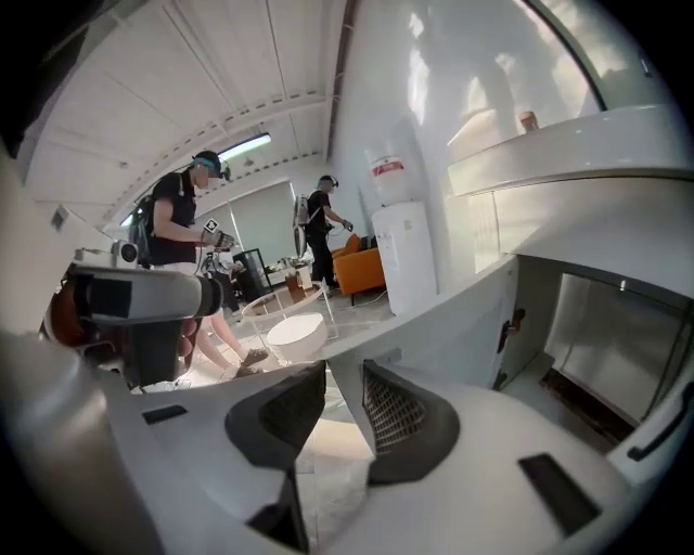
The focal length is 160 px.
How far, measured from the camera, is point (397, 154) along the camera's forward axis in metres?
0.876

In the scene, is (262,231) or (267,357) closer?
(267,357)

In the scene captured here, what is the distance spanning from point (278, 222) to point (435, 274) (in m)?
3.532

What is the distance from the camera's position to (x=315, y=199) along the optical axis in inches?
74.53

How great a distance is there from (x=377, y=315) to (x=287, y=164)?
3756mm

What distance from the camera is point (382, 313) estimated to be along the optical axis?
1374 millimetres

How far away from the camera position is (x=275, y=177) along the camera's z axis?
3178 mm

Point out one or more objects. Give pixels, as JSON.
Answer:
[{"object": "door", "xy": [455, 314]}]

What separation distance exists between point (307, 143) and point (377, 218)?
2972 millimetres

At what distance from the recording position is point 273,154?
8.768ft

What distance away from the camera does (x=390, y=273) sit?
3.708 feet

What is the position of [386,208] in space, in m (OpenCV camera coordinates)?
(0.248, -0.446, 0.970)

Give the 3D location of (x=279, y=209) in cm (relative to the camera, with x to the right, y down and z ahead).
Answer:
(-155.7, -159.8, 343.7)

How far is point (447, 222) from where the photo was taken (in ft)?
2.715

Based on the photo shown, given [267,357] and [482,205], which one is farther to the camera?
[267,357]

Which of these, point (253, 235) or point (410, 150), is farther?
point (253, 235)

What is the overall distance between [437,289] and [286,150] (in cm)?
362.9

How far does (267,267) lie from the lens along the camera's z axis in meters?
3.580
